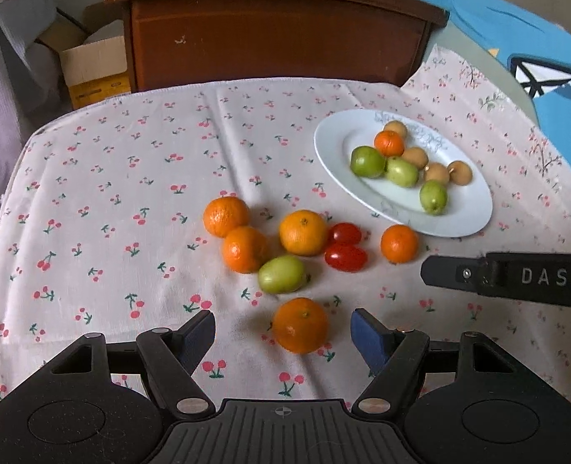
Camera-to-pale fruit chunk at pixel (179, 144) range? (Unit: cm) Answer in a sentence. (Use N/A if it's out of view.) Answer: N/A
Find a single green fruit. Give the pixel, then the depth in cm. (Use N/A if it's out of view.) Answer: (283, 273), 18.6 cm
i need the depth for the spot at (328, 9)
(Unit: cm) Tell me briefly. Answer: Approximately 33.5 cm.
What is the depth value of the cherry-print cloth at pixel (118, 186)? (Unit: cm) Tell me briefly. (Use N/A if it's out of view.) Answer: About 24.2 cm from the camera.
